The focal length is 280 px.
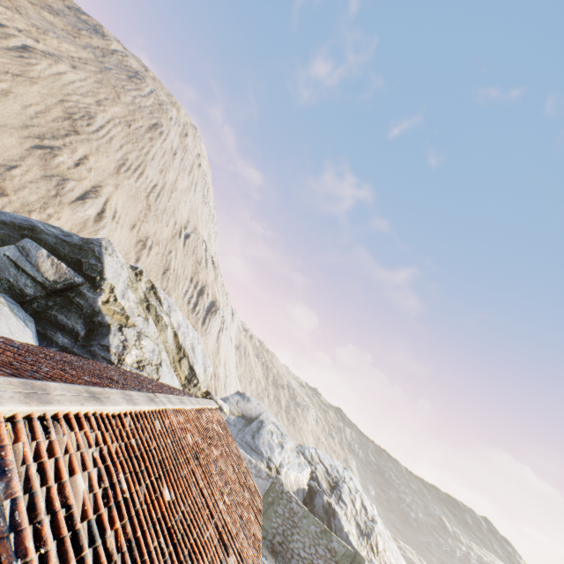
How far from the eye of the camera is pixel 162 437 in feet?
17.7

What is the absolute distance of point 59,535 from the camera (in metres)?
2.33

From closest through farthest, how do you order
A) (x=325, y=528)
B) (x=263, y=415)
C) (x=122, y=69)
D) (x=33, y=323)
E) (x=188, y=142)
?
(x=33, y=323)
(x=325, y=528)
(x=263, y=415)
(x=122, y=69)
(x=188, y=142)

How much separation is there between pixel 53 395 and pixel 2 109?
40.1 metres

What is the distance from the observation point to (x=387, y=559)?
2395 cm

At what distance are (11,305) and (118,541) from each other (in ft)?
47.0

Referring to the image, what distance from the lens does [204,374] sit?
2042 cm

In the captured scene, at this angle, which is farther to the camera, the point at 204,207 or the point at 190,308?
the point at 204,207

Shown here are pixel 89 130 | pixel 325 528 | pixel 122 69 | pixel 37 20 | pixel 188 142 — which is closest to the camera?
pixel 325 528

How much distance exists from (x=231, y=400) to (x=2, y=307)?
17.4 meters

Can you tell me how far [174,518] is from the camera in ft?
13.9

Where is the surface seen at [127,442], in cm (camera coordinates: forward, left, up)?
(408, 224, -233)

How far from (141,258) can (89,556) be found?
39674 millimetres

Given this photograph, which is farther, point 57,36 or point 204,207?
point 204,207

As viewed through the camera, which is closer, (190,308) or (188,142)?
(190,308)

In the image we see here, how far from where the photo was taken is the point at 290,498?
1825 centimetres

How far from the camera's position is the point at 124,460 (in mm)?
3826

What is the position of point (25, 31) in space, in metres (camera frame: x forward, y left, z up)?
(36.09, 32.88, 32.09)

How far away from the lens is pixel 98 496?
116 inches

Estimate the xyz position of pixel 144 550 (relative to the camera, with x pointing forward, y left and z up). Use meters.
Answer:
(3.19, 1.56, -3.03)

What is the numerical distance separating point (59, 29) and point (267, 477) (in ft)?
228

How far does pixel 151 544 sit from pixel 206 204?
76.6 metres

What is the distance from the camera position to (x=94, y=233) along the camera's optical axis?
31.5m
